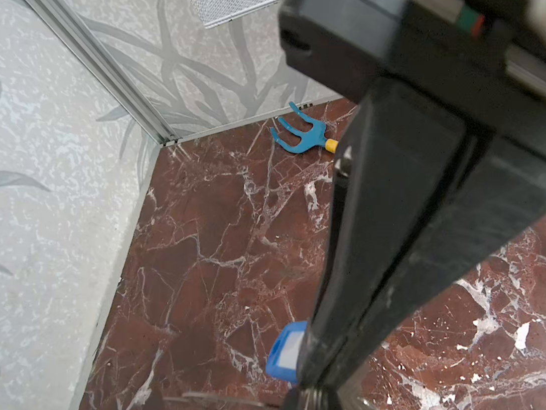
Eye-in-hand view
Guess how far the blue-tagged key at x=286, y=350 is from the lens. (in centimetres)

13.0 centimetres

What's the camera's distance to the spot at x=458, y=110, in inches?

2.7 inches

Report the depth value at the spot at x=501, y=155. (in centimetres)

6.6 centimetres

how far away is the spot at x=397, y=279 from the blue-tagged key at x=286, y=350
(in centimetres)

6.8 centimetres

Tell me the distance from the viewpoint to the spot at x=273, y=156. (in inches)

23.0 inches

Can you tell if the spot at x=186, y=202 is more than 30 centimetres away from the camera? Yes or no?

yes

